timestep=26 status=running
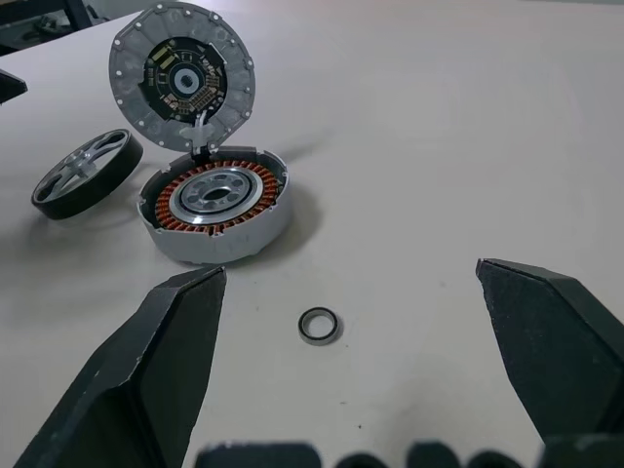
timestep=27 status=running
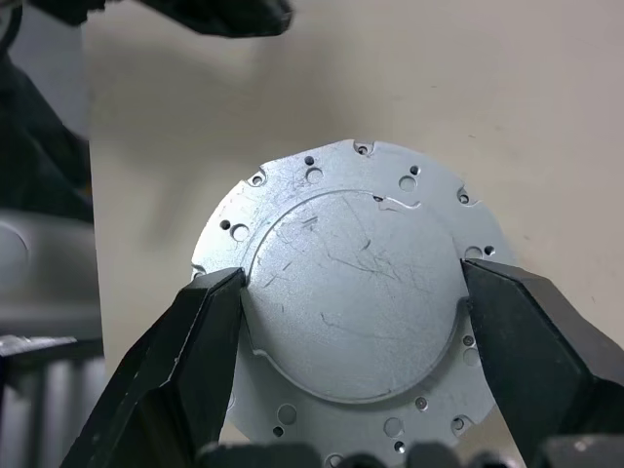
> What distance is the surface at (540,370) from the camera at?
6.8 centimetres
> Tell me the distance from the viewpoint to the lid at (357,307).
9.5 centimetres
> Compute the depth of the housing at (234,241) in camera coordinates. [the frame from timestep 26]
21.6 centimetres
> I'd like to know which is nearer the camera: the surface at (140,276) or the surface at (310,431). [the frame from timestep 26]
the surface at (310,431)
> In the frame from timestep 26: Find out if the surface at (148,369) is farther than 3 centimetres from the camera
yes
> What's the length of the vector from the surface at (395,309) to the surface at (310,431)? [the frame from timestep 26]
7.2 centimetres
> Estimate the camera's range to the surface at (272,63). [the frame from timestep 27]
18.5 centimetres
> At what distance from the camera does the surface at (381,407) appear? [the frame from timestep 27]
9.1 centimetres
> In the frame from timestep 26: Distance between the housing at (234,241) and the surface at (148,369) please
15.7 centimetres
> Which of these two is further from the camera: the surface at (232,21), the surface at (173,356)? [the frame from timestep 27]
the surface at (232,21)
